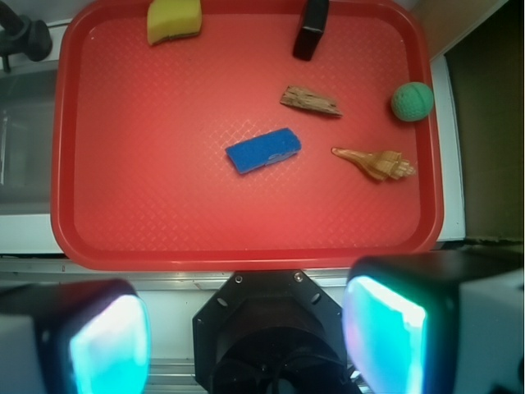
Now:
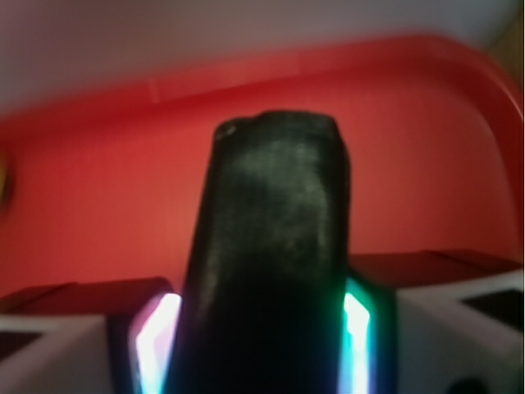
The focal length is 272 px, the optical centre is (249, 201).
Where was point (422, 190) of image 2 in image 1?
[371, 64]
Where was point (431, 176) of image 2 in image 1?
[376, 60]
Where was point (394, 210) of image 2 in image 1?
[358, 70]
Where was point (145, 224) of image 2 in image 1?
[258, 58]
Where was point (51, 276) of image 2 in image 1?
[214, 72]
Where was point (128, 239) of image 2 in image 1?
[250, 62]
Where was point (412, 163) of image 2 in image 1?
[368, 54]
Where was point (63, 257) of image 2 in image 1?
[221, 65]
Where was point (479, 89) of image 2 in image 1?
[402, 29]
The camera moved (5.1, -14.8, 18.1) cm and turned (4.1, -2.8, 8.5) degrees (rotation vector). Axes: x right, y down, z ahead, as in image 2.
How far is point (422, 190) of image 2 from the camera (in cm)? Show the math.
In image 1: (371, 64)
Lens distortion: too large to triangulate
Depth ≈ 12.1 cm
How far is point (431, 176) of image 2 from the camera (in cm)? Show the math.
In image 1: (376, 60)
Lens distortion: too large to triangulate
Depth ≈ 12.1 cm
